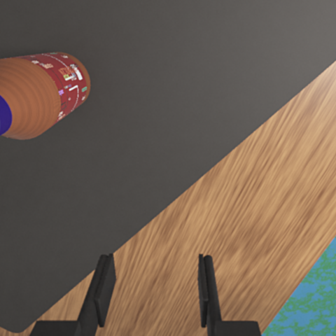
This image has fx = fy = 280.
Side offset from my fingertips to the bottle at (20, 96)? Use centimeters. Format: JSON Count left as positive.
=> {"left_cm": 8.8}
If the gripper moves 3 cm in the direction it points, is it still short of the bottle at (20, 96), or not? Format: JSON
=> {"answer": true}
